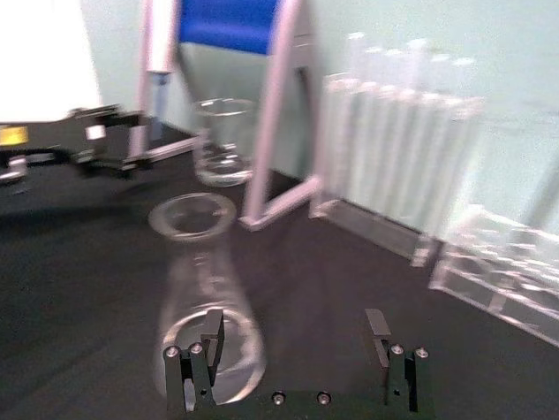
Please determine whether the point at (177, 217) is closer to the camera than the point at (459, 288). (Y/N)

Y

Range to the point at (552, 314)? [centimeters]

Estimated at 33.9cm.

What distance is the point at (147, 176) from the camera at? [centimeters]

It's 56.7cm away.

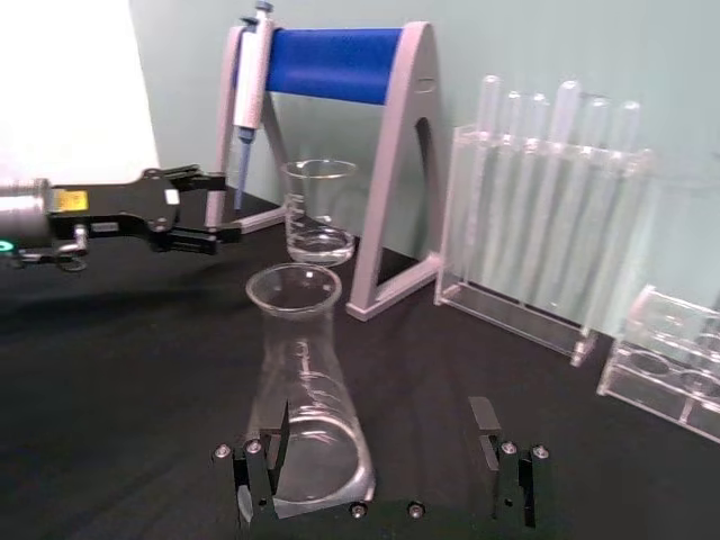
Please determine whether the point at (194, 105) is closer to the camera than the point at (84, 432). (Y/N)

N

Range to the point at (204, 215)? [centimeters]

Estimated at 71.3cm.

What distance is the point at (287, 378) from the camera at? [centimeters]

It's 22.2cm away.

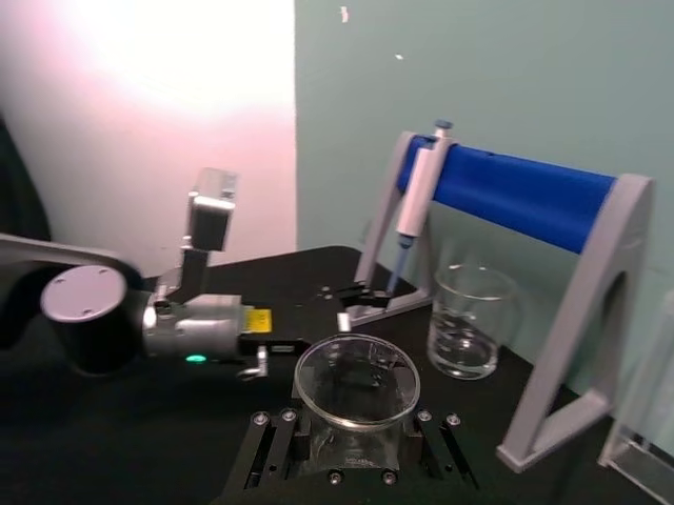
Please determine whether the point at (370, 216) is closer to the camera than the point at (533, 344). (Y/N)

N

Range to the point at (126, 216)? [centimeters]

Estimated at 94.6cm.

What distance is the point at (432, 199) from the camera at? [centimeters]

It's 49.6cm away.

